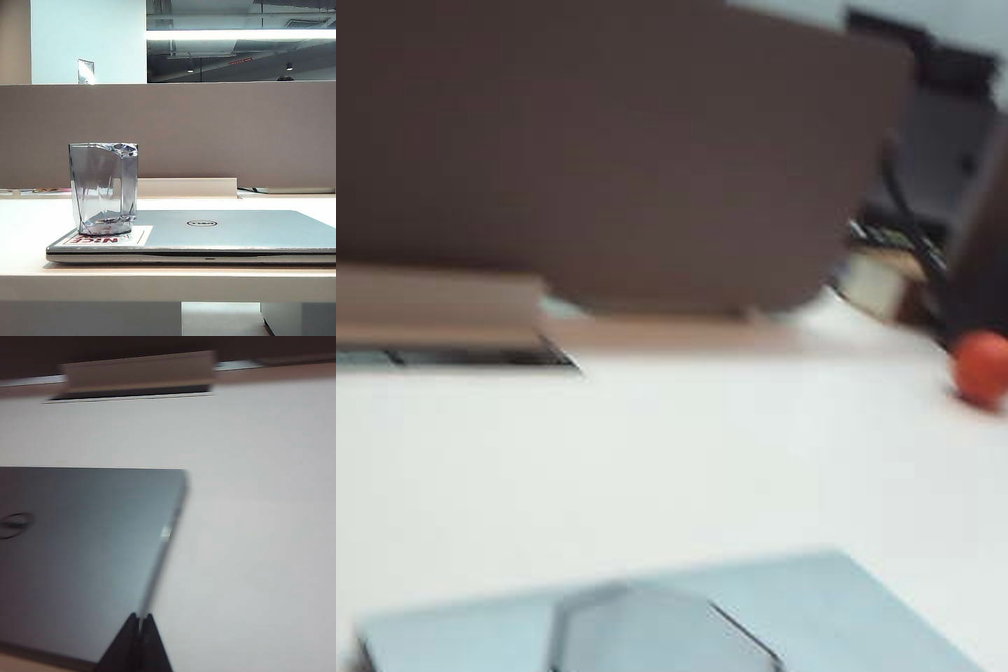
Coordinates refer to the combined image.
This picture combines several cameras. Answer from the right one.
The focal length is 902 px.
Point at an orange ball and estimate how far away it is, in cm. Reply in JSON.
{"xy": [988, 366], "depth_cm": 100.5}
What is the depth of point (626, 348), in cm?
92.6
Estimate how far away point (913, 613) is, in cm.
54.9
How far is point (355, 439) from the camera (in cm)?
62.4
